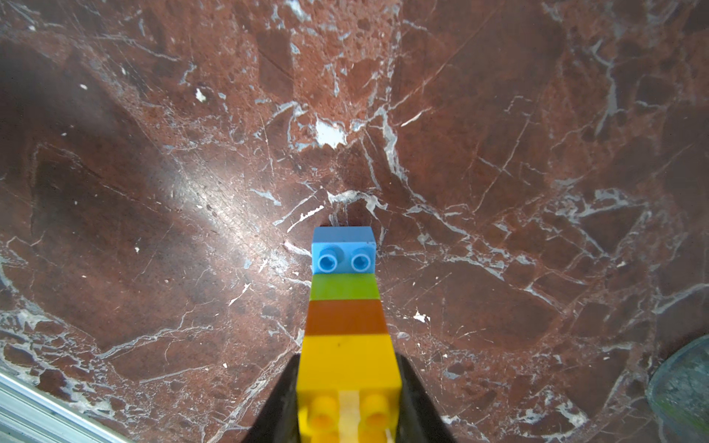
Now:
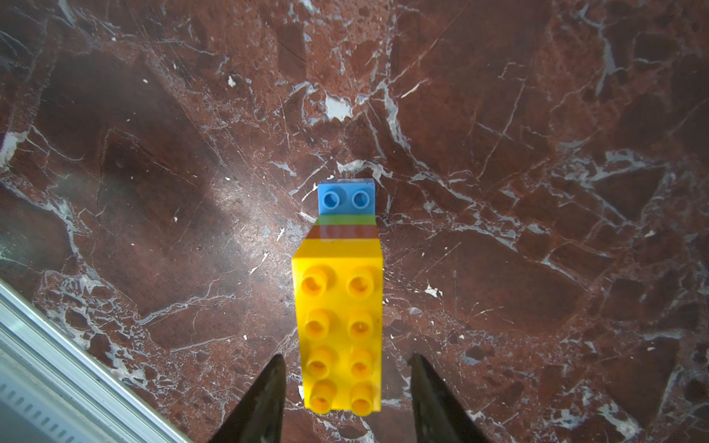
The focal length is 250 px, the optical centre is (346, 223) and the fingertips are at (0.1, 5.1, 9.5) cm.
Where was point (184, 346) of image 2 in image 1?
[155, 377]
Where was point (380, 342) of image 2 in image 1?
out of view
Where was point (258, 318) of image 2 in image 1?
[239, 347]
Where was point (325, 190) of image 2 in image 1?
[321, 250]
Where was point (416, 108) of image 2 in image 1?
[416, 139]
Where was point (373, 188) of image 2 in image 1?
[372, 243]
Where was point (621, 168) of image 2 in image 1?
[606, 205]
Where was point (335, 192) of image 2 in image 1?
[332, 254]
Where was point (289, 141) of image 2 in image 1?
[273, 167]
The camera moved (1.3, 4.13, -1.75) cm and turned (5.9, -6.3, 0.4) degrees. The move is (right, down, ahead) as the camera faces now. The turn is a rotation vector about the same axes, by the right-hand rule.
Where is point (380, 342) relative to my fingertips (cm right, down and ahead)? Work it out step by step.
In image 1: out of view, so can't triangulate
Depth ≈ 9.2 cm
Right of the camera ≈ 1.2 cm
Down from the camera ≈ 4.1 cm
From the fingertips = (right, down, depth) - fingertips = (1.2, 4.1, 9.2) - (0.1, 5.1, 9.5) = (1.1, -1.0, -0.3) cm
Would closing now pinch that exact spot? maybe
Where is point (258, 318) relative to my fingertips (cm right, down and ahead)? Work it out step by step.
In image 1: (239, 347)
Lens distortion: small
Corrected for the turn = (239, 347) rotated by (-5.9, 6.3, -0.4) degrees = (266, 376)
Disparity in y = 376 - 318 = 58 px
Pixels from centre = 376 - 223 = 153 px
Depth = (focal length × move down - pixels from centre × move ahead) / disparity = (250 × 4.13 - 153 × (-1.75)) / 58 = (1032.5 - (-267.75)) / 58 = 1300.25 / 58 = 22.4 cm
Right of the camera ≈ -7.9 cm
Down from the camera ≈ 8.0 cm
From the fingertips = (right, down, depth) - fingertips = (-7.9, 8.0, 22.4) - (0.1, 5.1, 9.5) = (-8.0, 2.9, 12.9) cm
Would closing now pinch that exact spot? no
